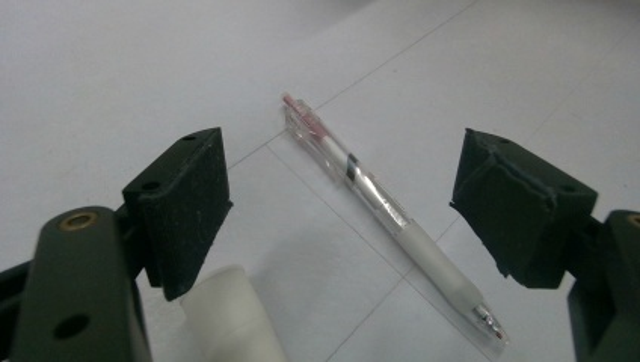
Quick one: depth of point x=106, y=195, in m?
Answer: 0.148 m.
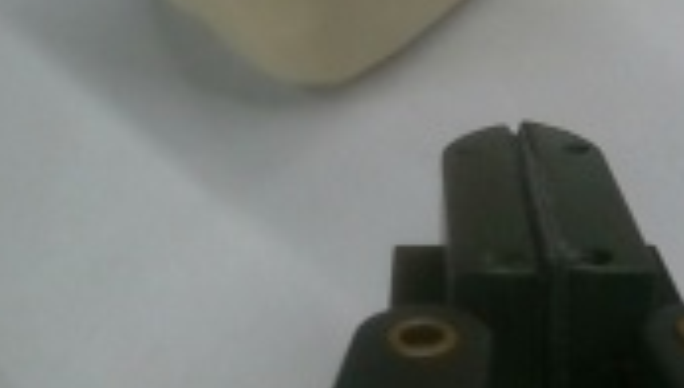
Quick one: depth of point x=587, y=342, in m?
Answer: 0.079 m.
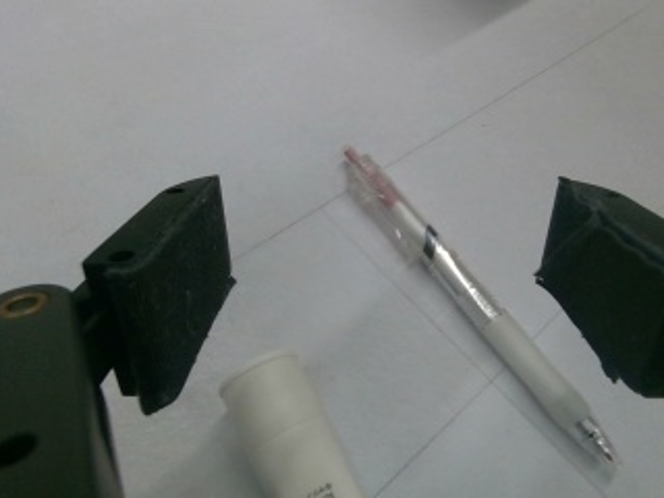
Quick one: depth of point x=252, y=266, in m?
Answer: 0.167 m.
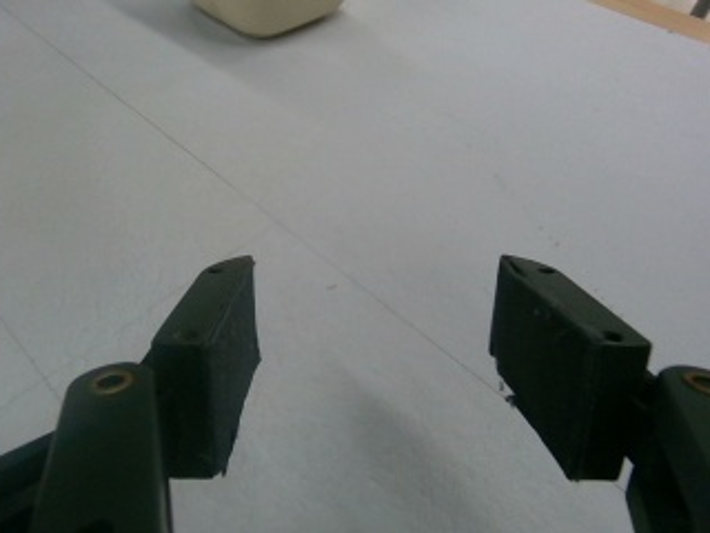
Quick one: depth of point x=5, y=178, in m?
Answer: 0.184 m.
